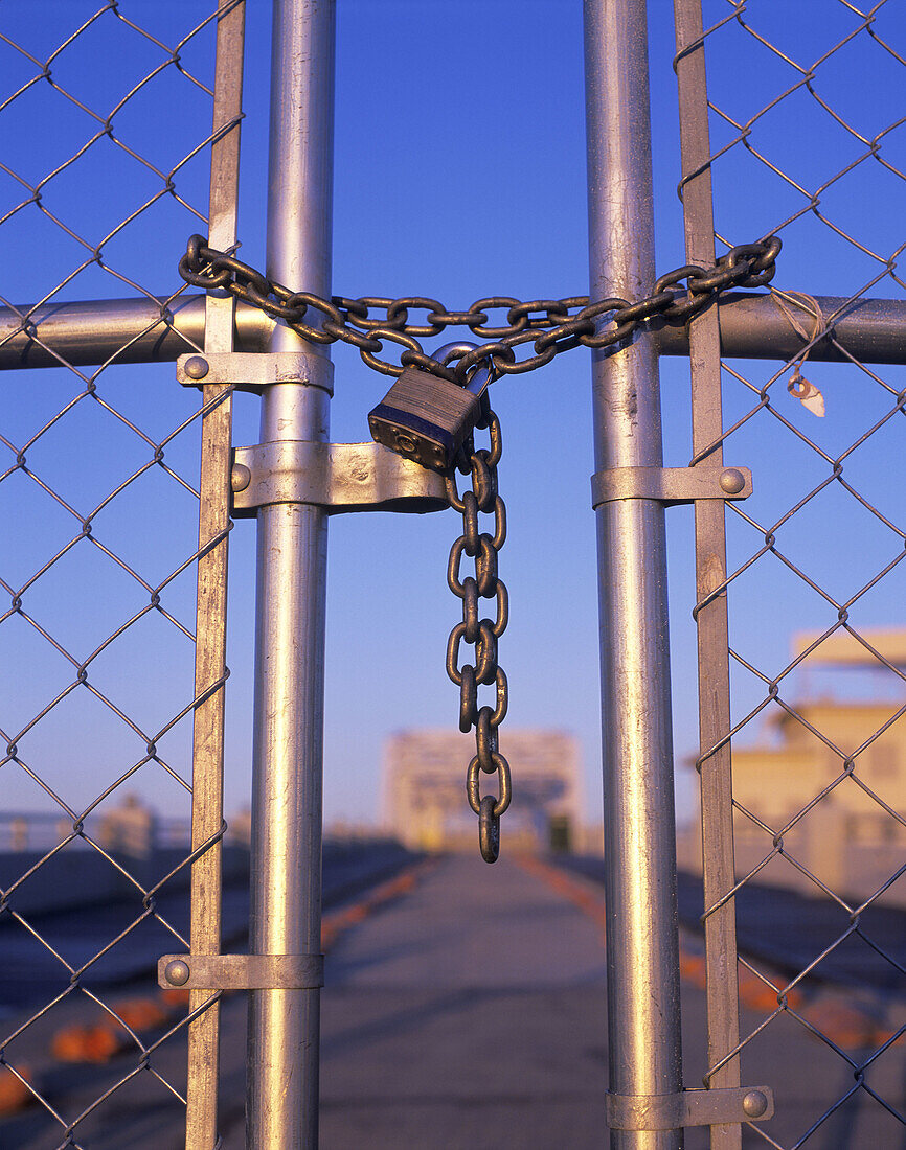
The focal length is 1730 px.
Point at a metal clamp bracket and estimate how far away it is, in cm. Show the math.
Pixel: (333, 479)
Endpoints: (233, 472), (446, 487)
Span in pixels = √((446 − 233)² + (487 − 472)²) = 214 px
Actual span ≈ 12.2 cm
Depth = focal length × actual span / span in pixels = 1730 × 12.2 / 214 = 98.6 cm
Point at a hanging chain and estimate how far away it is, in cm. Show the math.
Pixel: (483, 461)
Endpoints: (483, 300), (483, 857)
Span in pixels = 857 − 300 = 557 px
Actual span ≈ 31.6 cm
Depth = focal length × actual span / span in pixels = 1730 × 31.6 / 557 = 98.1 cm
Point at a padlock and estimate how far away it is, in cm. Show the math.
Pixel: (431, 412)
Endpoints: (390, 449), (490, 360)
Span in pixels = √((490 − 390)² + (449 − 360)²) = 134 px
Actual span ≈ 7.4 cm
Depth = focal length × actual span / span in pixels = 1730 × 7.4 / 134 = 95.5 cm
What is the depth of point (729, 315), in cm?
101.4
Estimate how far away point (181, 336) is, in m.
1.032
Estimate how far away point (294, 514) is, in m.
0.989
